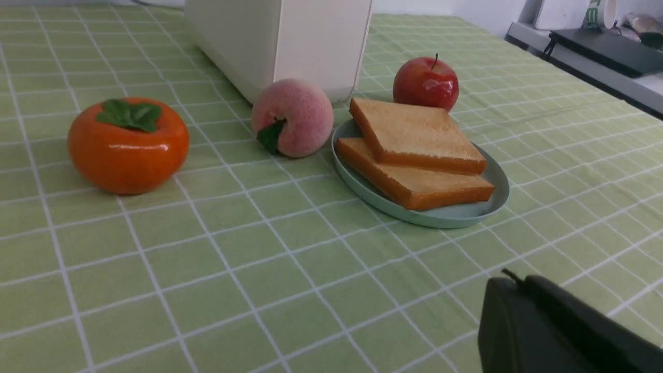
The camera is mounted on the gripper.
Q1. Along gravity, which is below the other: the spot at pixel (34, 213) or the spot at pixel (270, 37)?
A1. spot at pixel (34, 213)

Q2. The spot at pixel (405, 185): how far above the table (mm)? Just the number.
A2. 35

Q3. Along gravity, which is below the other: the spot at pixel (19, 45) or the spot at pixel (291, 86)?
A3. spot at pixel (19, 45)

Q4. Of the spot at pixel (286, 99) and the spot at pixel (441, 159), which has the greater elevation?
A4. spot at pixel (286, 99)

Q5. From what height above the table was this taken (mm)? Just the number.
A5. 239

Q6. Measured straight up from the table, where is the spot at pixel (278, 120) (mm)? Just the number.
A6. 40

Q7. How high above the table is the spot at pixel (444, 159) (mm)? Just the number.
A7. 39

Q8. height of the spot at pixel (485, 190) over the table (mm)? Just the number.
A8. 22

